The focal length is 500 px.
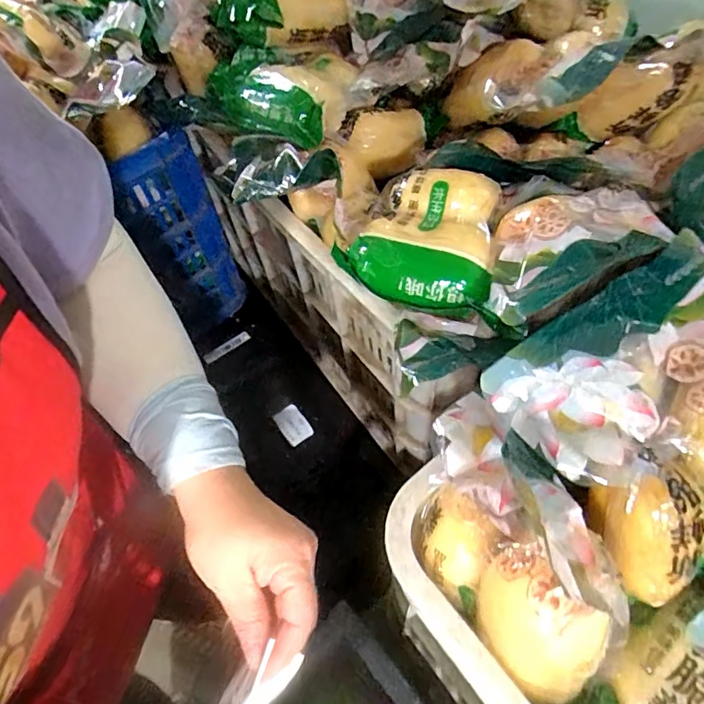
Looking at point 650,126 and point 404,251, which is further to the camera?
point 650,126

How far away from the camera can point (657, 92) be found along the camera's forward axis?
1.523 ft

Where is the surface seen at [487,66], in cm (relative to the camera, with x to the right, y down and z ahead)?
(13.3, -28.0, 48.9)

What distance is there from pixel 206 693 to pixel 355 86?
114.0 cm

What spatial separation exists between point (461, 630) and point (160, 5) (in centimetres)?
67.4

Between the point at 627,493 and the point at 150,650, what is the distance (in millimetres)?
1065

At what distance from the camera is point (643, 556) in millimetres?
291

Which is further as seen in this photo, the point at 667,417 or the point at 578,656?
the point at 667,417

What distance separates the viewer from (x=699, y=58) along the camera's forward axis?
0.43 metres

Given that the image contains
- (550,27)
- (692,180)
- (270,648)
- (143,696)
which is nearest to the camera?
(270,648)

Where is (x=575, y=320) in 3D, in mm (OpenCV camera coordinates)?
(139, -20, 310)

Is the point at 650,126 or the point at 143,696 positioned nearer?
the point at 650,126

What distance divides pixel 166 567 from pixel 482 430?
21.15 inches

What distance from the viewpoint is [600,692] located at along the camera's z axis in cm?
30.8

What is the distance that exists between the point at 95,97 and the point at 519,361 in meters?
0.49

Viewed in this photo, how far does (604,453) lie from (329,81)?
0.41m

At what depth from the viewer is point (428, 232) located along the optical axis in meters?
0.40

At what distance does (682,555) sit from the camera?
286 mm

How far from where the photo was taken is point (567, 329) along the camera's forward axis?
30.8cm

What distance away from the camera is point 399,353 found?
0.38m

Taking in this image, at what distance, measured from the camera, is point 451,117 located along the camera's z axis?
0.54m

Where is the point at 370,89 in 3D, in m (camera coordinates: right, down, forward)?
(0.019, -0.268, 0.508)

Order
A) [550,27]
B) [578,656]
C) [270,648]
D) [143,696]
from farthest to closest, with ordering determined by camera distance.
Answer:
[143,696] → [550,27] → [270,648] → [578,656]
